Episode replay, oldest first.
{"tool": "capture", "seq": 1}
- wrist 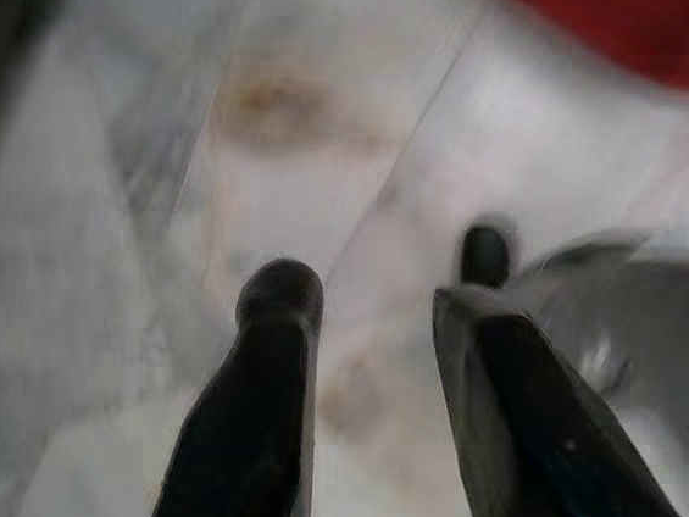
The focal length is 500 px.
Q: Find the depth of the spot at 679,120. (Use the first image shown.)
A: Roughly 58.2 centimetres.
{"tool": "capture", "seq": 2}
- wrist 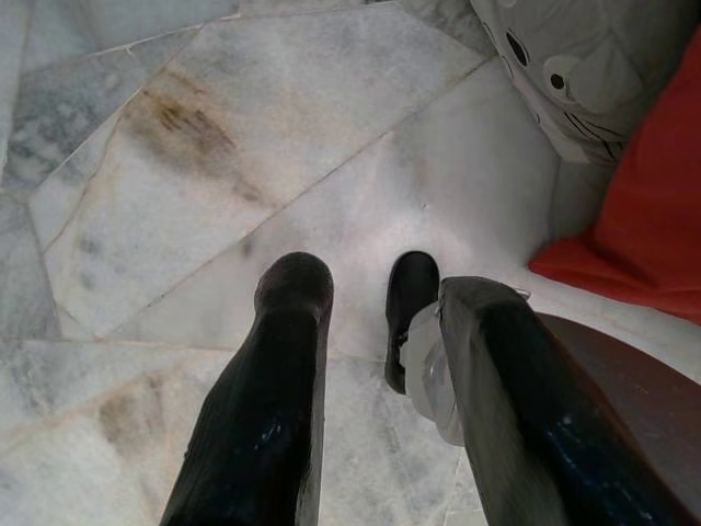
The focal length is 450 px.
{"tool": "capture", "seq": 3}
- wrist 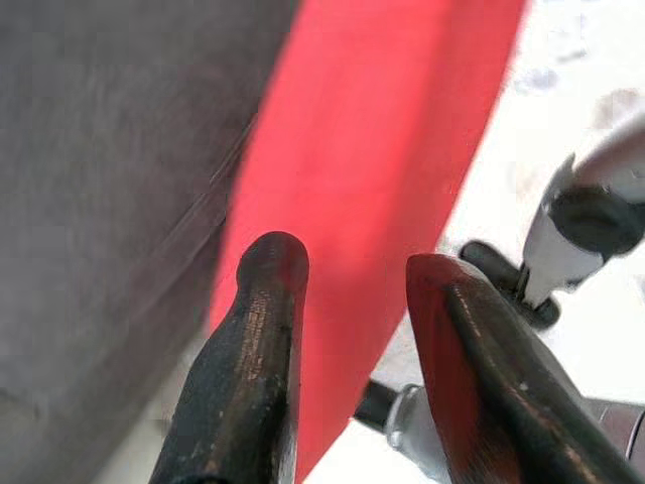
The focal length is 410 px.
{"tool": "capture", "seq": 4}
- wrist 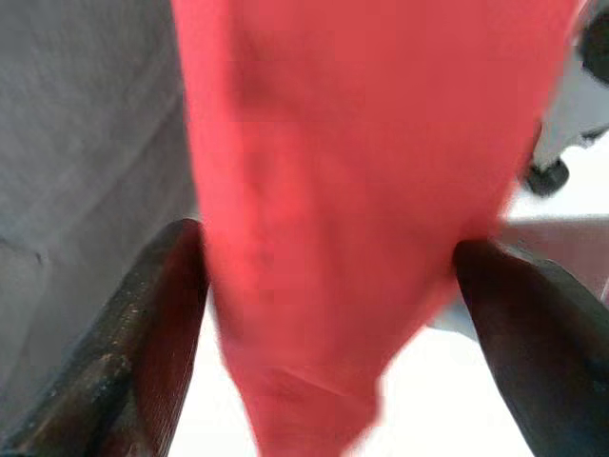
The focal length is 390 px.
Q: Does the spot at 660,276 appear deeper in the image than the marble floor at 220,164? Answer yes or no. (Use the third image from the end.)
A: no
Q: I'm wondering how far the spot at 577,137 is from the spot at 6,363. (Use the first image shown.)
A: Approximately 89.8 centimetres.
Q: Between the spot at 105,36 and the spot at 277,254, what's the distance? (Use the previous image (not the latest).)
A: Looks like 33.9 centimetres.
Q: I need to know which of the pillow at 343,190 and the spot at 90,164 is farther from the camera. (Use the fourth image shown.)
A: The spot at 90,164 is the more distant one.
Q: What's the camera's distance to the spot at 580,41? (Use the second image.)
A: Around 41.8 centimetres.
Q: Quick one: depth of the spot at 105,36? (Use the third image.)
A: The camera is 33.0 centimetres from the spot at 105,36.
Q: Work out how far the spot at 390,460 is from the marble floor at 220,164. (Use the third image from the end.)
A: Straight line: 47.5 centimetres.
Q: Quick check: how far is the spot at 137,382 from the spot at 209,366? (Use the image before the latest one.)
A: About 40.0 centimetres, straight-line.
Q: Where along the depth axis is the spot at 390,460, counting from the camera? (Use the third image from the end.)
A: The camera is 61.9 centimetres from the spot at 390,460.
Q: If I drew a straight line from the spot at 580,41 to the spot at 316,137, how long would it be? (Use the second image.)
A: About 33.2 centimetres apart.
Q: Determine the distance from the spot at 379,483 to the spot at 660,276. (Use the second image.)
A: Estimated: 44.4 centimetres.
